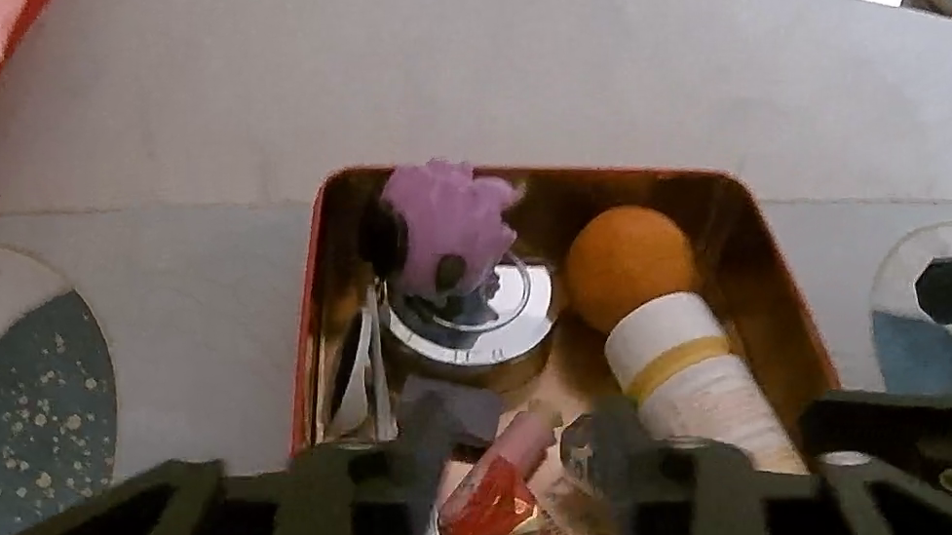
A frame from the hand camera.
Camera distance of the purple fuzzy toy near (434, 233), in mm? ~253 mm
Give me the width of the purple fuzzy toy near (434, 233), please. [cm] ~5.0 cm
